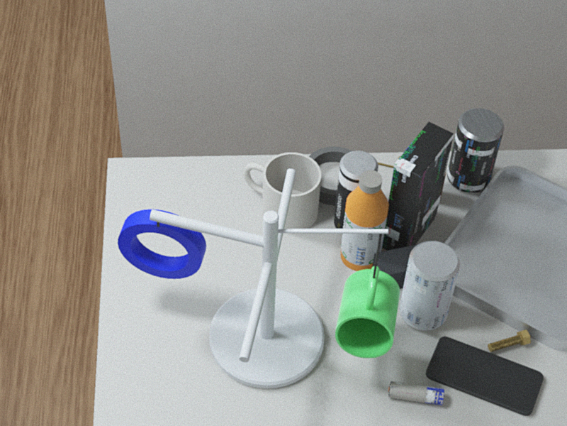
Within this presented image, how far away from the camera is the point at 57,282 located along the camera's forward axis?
2498 millimetres

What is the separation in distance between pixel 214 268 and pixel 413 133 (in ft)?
2.179

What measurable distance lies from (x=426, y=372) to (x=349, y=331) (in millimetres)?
133

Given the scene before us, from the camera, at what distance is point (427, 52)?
197.0cm

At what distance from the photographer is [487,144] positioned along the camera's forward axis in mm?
1621

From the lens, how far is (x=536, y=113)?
2.104 meters

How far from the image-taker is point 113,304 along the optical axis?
156.2 cm

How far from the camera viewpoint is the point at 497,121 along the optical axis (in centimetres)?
163.5

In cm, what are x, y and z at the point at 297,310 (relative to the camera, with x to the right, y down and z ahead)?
(1.9, 13.3, 154.8)

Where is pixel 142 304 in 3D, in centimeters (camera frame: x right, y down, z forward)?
(-19.3, 12.6, 156.3)

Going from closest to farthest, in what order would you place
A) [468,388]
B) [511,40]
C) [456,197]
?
[468,388] < [456,197] < [511,40]

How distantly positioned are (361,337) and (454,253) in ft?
0.546

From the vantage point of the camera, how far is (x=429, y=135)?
5.027 feet

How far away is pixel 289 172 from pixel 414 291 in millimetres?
226

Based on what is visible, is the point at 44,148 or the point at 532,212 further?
the point at 44,148

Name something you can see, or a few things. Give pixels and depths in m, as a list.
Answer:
- bottle (363, 215): 1.517 m

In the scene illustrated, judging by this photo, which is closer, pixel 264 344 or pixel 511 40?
pixel 264 344

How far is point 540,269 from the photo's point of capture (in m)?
1.619
